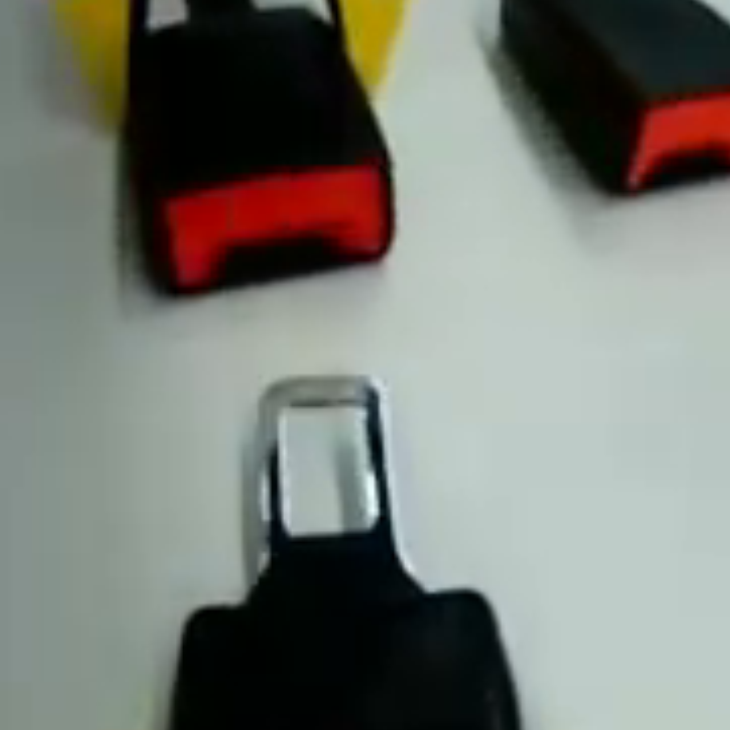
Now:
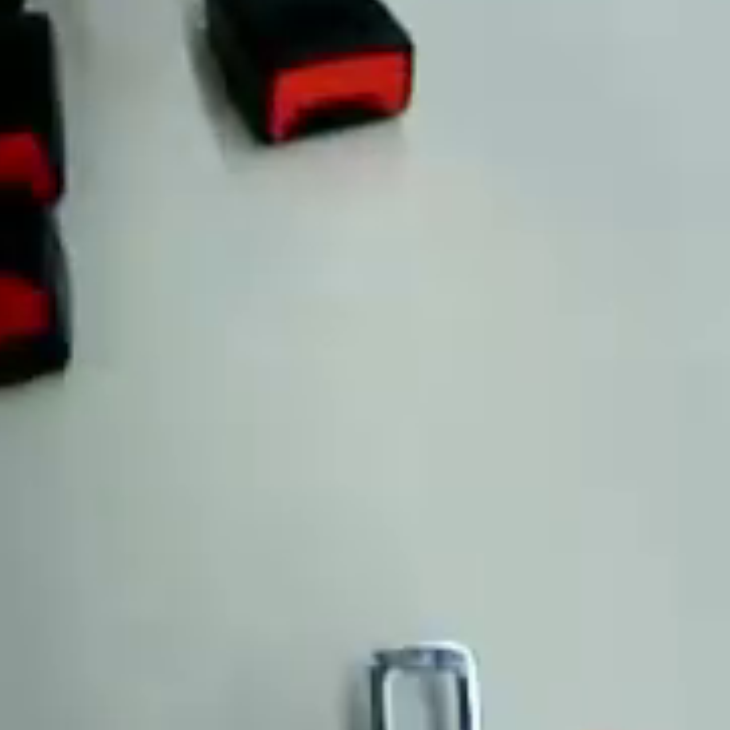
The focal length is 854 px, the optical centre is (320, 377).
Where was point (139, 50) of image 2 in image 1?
[418, 69]
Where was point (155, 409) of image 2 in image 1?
[527, 560]
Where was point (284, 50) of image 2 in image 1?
[643, 83]
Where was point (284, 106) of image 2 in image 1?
[645, 152]
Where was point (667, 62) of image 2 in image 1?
out of view
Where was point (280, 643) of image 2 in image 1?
out of view
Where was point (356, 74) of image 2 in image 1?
[727, 119]
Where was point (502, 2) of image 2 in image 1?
out of view
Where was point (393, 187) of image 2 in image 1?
out of view
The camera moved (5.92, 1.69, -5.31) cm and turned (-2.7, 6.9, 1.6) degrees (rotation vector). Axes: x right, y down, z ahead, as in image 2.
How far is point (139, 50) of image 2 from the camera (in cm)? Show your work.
Match in image 1: (418, 69)
Lens distortion: too large to triangulate
Estimated depth ≈ 27.0 cm
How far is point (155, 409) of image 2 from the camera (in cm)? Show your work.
Match in image 1: (527, 560)
Lens distortion: too large to triangulate
Estimated depth ≈ 20.3 cm
